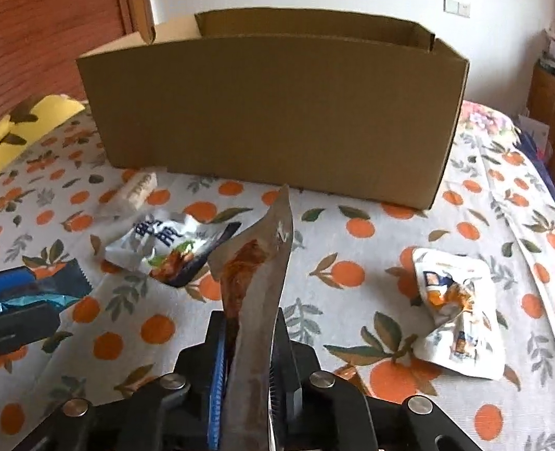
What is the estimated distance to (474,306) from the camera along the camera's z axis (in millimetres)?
156

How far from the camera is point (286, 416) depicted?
0.067m

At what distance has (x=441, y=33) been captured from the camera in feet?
4.805

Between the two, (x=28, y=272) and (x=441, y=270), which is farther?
(x=441, y=270)

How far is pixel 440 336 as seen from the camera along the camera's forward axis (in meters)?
0.146

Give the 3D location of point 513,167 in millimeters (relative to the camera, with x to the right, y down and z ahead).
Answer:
(274, -68, 292)

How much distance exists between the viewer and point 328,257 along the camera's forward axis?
204 mm

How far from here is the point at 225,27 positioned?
37.7 cm

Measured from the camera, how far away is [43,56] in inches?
25.17

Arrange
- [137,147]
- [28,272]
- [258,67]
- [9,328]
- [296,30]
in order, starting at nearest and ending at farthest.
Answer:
1. [9,328]
2. [28,272]
3. [258,67]
4. [137,147]
5. [296,30]

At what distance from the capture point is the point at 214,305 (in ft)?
0.581

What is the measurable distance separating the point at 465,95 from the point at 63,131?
2.110 metres

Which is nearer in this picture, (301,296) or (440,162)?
(301,296)

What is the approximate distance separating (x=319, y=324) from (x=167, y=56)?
202 mm

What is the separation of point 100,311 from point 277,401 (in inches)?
5.82

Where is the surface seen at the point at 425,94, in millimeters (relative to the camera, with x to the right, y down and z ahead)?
(94, -81, 174)

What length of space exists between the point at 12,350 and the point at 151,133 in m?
0.207

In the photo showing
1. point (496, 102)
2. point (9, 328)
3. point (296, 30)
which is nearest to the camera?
point (9, 328)

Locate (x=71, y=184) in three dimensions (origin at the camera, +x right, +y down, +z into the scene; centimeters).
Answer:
(-20.8, -4.4, 27.7)

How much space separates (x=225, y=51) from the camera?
0.609 feet

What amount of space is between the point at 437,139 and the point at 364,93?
5.9cm

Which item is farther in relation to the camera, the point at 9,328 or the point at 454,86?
the point at 454,86

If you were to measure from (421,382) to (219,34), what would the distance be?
451 mm
